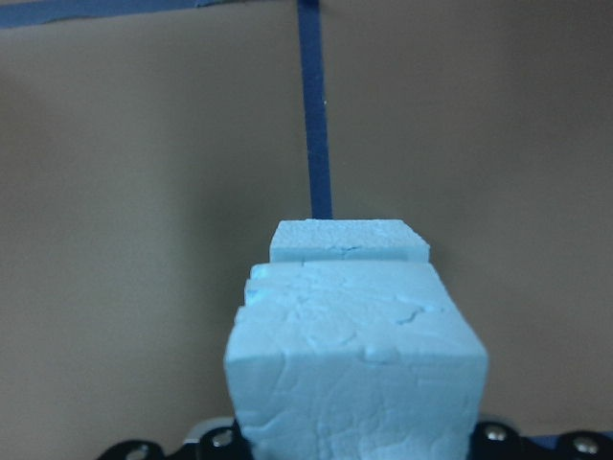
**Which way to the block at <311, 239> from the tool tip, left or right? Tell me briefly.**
Left, judging by the image.

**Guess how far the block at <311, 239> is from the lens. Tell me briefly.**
Roughly 179 mm from the viewpoint.

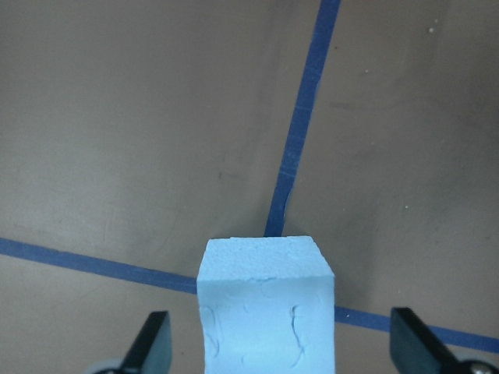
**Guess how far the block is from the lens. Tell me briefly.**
Roughly 151 mm from the viewpoint.

